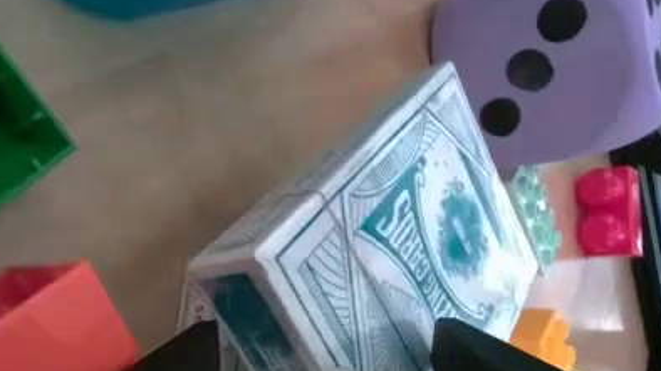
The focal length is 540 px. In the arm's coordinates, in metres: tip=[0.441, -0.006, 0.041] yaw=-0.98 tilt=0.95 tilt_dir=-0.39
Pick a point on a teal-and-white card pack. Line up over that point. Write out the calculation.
Teal-and-white card pack: pixel (381, 247)
Going straight down, the gripper lands at: (323, 336)
Gap right in the picture ≈ -0.001 m
Gap up in the picture ≈ 0.017 m
Picture right, in the arm's axes = (cos(yaw), sin(yaw)) = (cos(-0.98), sin(-0.98)) = (0.557, -0.830)
Picture up, in the arm's axes = (-sin(yaw), cos(yaw)) = (0.830, 0.557)
Move = gap right * picture right + gap up * picture up = -0.001 * (0.557, -0.830) + 0.017 * (0.830, 0.557) = (0.014, 0.010) m
Target = tip + move = (0.441, -0.006) + (0.014, 0.010) = (0.455, 0.004) m
Distance to move = sqrt(0.014^2 + 0.010^2) = 0.017 m
Lined up before the move (within 0.02 m)? 0.017 < 0.02, so yes
